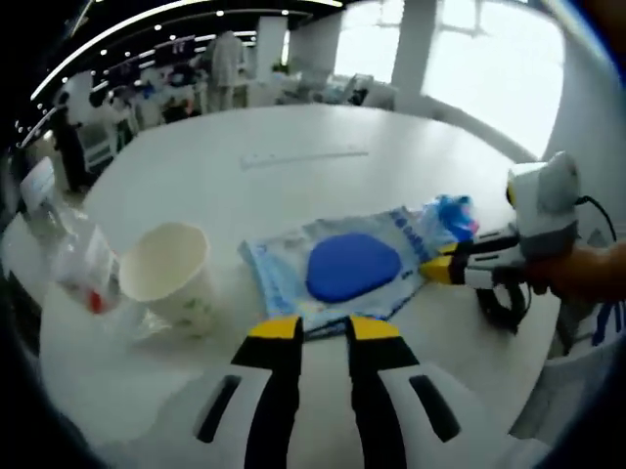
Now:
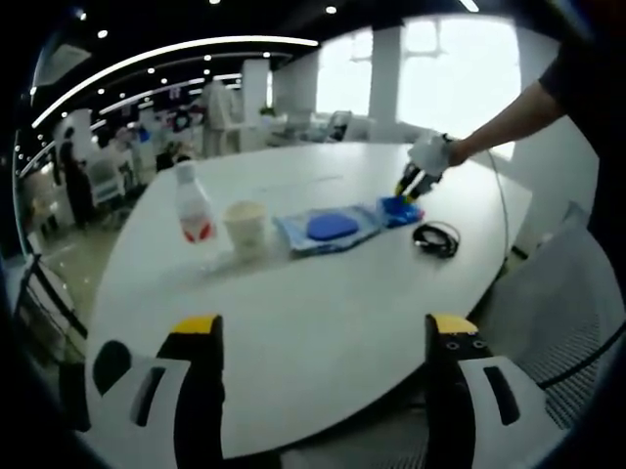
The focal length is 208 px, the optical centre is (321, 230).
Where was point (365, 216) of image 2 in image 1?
[409, 239]
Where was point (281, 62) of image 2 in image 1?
[300, 21]
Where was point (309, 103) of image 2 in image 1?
[327, 64]
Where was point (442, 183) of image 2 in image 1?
[488, 181]
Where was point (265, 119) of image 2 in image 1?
[277, 76]
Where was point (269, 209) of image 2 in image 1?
[246, 206]
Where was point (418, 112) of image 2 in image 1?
[448, 89]
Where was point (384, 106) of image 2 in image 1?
[411, 76]
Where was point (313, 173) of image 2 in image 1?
[326, 143]
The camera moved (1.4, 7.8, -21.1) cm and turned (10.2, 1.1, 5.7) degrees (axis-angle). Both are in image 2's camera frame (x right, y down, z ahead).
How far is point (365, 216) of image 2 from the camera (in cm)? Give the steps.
In image 1: (409, 239)
Lens distortion: too large to triangulate
Depth by eye ≈ 45.2 cm
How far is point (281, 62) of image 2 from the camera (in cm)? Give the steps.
In image 1: (300, 21)
Lens distortion: too large to triangulate
Depth by eye ≈ 453.5 cm
